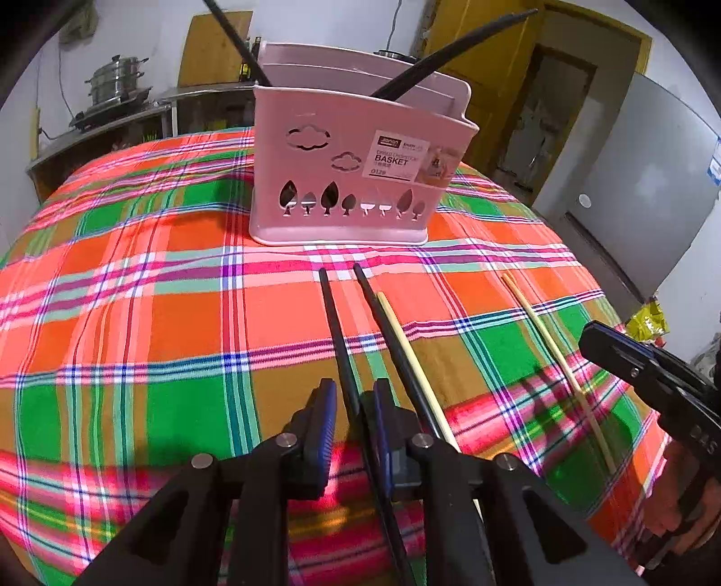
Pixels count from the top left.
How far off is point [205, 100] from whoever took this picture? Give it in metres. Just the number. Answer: 0.873
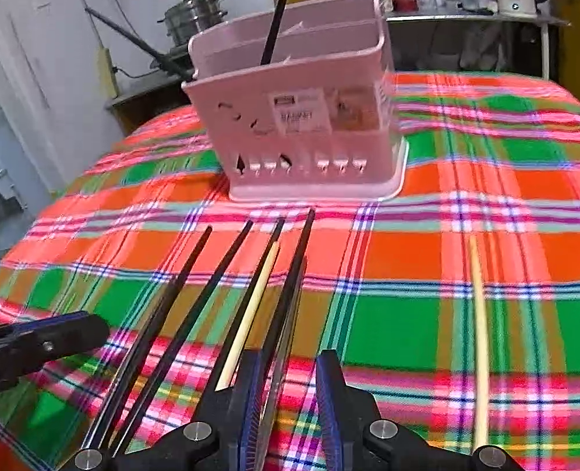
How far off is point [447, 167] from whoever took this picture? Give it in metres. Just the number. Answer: 0.260
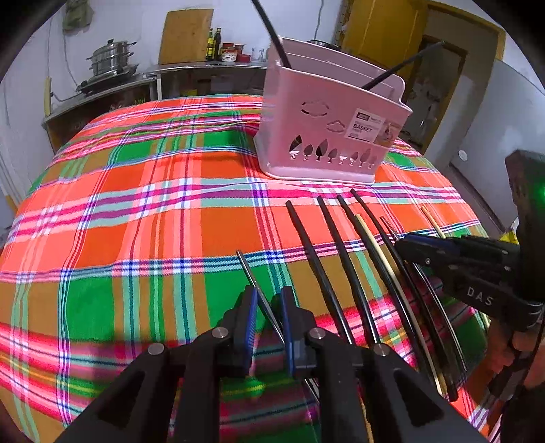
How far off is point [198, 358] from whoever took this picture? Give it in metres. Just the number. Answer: 0.063
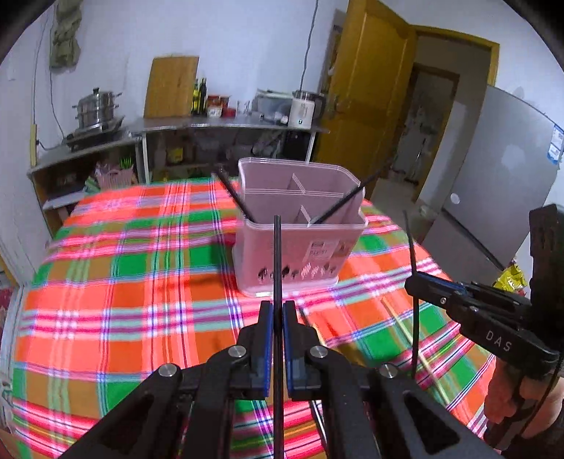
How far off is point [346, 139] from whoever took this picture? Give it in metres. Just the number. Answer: 1.576
